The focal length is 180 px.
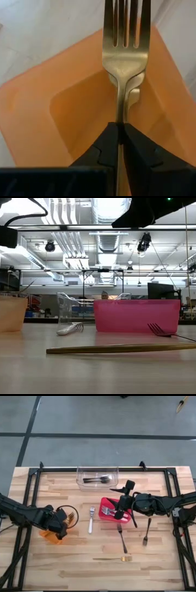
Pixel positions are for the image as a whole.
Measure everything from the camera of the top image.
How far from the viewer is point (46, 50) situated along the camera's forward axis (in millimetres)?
192

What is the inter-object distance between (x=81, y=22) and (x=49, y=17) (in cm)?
3.6

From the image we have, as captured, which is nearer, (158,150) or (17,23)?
(158,150)

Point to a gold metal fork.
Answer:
(125, 38)

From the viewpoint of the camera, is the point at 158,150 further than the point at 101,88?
No

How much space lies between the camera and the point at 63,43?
189mm

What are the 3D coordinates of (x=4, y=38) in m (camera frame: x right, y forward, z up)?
(-0.105, 0.200, 0.067)

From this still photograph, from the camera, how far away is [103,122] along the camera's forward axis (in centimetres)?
17.9

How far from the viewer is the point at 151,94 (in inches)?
6.60

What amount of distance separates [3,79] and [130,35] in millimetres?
157

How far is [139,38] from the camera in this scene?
0.346 feet

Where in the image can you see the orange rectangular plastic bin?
(31, 114)

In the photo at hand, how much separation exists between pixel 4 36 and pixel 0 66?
0.035 meters

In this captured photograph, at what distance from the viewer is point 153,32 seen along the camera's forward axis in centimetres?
17.1

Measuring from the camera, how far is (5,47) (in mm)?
200

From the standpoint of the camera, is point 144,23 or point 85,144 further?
point 85,144

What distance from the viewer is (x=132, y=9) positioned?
0.105m

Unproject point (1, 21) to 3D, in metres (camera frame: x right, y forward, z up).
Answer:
(-0.109, 0.201, 0.086)
